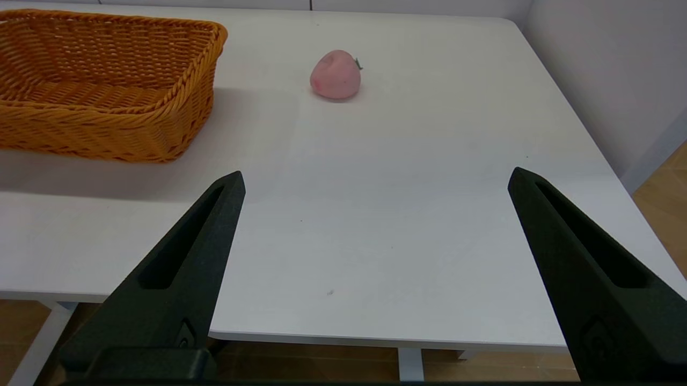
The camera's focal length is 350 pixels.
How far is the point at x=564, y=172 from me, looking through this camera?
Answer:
14 in
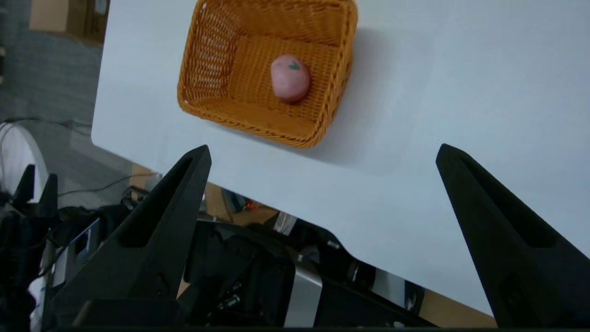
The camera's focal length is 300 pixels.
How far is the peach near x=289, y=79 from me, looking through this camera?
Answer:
16 in
